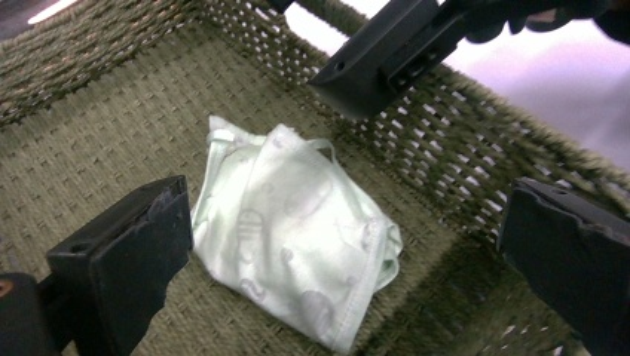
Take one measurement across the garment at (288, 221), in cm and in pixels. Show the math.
Actual size ≈ 14.5 cm
Opposite edges: (207, 171), (388, 282)
Apparent size = sqrt((388 - 207)^2 + (282 - 171)^2) = 212 px
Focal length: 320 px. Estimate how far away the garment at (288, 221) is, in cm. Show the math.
Depth = focal length * actual size / apparent size = 320 * 14.5 / 212 = 21.9 cm
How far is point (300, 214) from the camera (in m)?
0.214
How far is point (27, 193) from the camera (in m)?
0.255
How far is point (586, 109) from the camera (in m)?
0.289
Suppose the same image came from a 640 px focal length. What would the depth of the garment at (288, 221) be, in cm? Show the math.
Depth = focal length * actual size / apparent size = 640 * 14.5 / 212 = 43.8 cm
